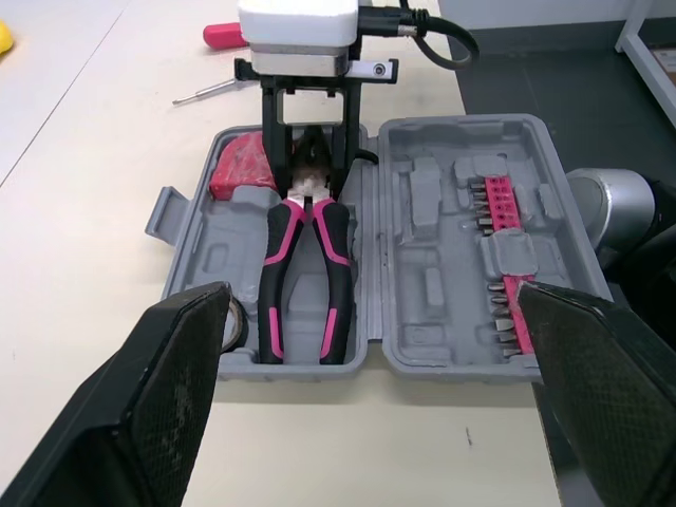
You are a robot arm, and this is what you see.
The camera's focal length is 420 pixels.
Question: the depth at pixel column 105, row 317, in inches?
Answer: 10.1 inches

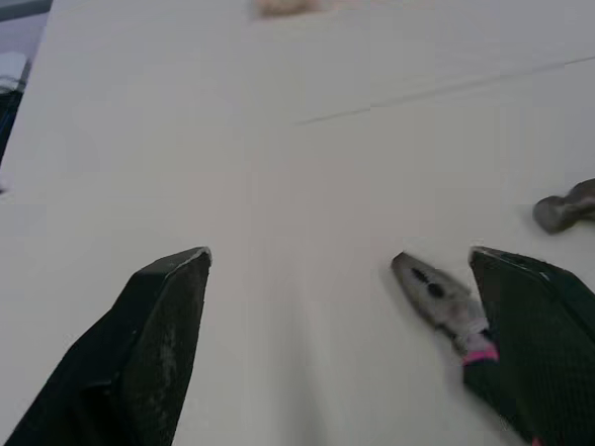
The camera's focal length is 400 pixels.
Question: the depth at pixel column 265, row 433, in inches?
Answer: 7.1 inches

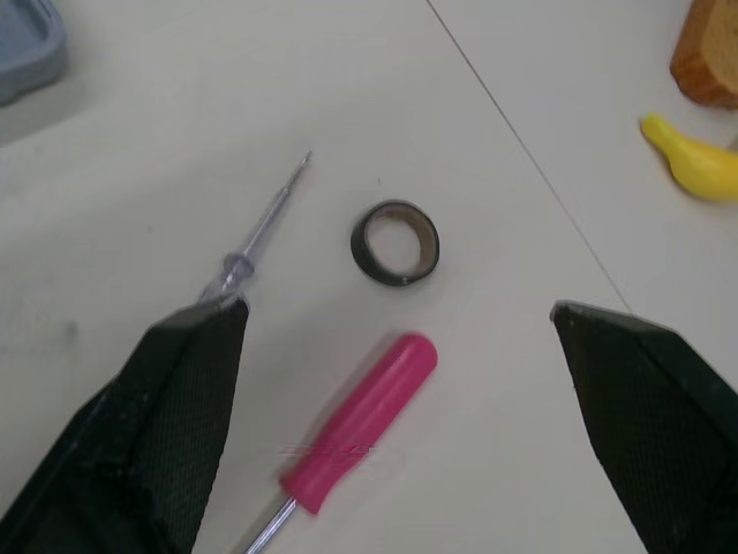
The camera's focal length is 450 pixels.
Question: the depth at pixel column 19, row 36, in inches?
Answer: 6.3 inches

